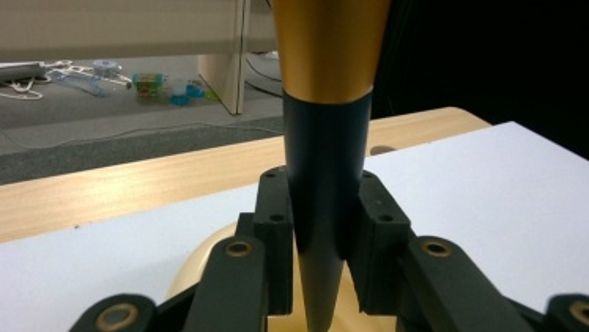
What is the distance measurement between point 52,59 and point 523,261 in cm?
159.6

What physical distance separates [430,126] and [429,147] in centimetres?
10.4

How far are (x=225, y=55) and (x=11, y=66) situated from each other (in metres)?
1.104

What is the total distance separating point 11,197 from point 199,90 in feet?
5.679

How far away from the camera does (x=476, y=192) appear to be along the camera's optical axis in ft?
1.233

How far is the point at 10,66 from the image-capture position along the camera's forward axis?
1702mm

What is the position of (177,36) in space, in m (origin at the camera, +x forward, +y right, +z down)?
(1.458, -0.505, -0.556)

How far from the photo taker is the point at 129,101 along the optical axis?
1.774 meters

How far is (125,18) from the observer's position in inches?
52.19

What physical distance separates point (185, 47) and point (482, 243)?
148.1cm

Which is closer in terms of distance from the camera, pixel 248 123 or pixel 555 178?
pixel 555 178

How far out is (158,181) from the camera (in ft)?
1.122

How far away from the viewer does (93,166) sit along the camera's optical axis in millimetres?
1337

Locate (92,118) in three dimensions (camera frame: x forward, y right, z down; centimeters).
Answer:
(159.4, -96.2, -22.5)

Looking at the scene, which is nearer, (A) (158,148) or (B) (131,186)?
(B) (131,186)

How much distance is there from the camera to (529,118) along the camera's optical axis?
0.933 m

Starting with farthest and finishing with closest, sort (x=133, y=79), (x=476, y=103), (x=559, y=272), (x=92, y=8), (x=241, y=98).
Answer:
(x=133, y=79), (x=241, y=98), (x=92, y=8), (x=476, y=103), (x=559, y=272)

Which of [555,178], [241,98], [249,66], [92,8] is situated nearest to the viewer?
[555,178]

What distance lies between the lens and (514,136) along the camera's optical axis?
1.672ft

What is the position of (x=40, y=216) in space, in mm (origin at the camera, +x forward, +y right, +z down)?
(284, -218, 43)

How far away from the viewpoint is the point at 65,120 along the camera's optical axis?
1.550 meters

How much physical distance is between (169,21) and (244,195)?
4.420 feet

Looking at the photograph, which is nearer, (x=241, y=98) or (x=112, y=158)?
(x=112, y=158)
